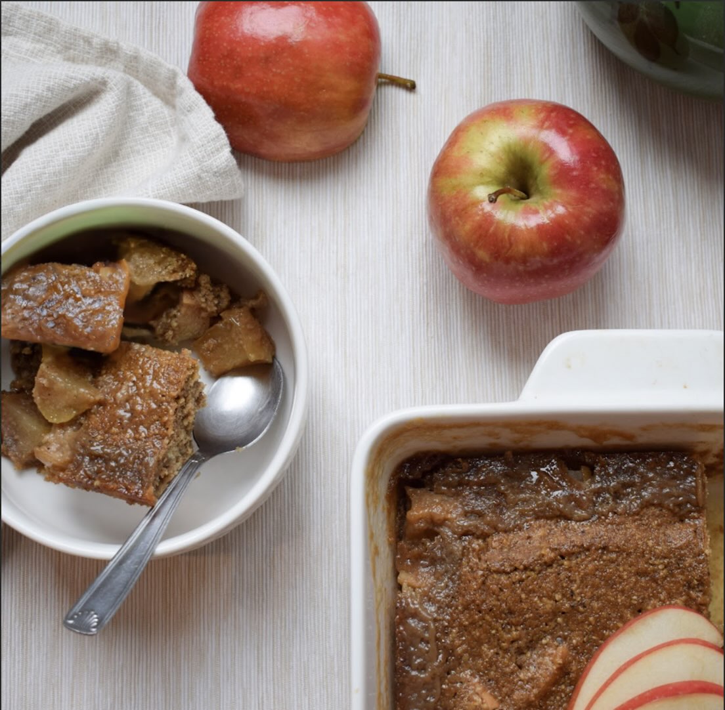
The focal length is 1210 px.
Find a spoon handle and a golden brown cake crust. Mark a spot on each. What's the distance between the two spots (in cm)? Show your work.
Spoon handle: at (130, 558), depth ≈ 44.5 cm
Golden brown cake crust: at (130, 426), depth ≈ 44.5 cm
Difference across the image ≈ 4.9 cm
Depth difference = 44.5 − 44.5 = 0.0 cm
Distance = √(difference across the image² + depth difference²) = √(4.9² + 0.0²) = 4.9 cm
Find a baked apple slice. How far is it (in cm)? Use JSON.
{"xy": [236, 340], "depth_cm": 47.1}
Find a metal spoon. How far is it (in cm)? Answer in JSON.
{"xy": [213, 437], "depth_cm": 46.9}
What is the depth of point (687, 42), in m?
0.453
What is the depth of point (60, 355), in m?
0.454
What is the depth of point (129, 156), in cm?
49.6
